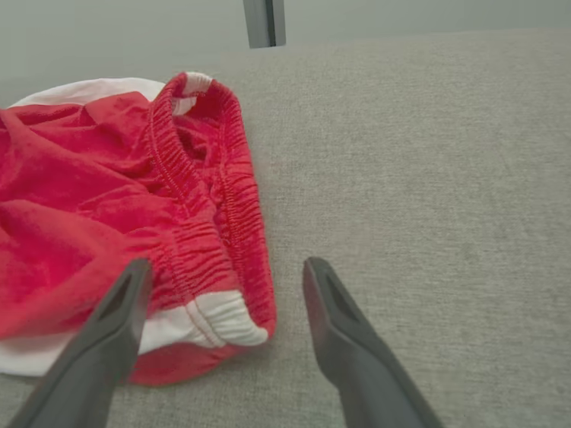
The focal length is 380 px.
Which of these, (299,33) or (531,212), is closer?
(531,212)

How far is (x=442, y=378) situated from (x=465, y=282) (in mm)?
41

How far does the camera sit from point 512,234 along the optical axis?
0.562ft

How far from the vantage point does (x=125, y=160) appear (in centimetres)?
19.8

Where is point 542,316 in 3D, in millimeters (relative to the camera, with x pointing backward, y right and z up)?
(-146, 90, -37)

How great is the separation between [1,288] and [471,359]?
6.62 inches

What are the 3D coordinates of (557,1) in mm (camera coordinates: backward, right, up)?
(-614, 392, 308)

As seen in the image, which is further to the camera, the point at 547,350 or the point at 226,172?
the point at 226,172

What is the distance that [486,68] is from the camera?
0.285 metres

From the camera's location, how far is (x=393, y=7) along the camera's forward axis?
2.082ft

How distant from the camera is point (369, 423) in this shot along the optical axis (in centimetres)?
6.7

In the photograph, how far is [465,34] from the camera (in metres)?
0.344

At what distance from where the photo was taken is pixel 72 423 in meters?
0.054

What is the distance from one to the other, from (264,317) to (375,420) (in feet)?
0.248

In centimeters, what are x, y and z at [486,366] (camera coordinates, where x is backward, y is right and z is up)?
(-13.5, 6.7, -5.1)

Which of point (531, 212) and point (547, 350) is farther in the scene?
point (531, 212)

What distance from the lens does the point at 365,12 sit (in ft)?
2.103

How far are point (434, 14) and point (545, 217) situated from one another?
56.8 centimetres

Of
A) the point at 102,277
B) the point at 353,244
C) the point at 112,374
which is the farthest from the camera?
the point at 353,244

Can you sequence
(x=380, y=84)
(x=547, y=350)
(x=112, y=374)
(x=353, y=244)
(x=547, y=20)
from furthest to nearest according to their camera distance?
1. (x=547, y=20)
2. (x=380, y=84)
3. (x=353, y=244)
4. (x=547, y=350)
5. (x=112, y=374)

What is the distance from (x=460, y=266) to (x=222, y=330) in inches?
4.00

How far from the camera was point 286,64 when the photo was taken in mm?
321

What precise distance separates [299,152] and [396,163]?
5.1cm
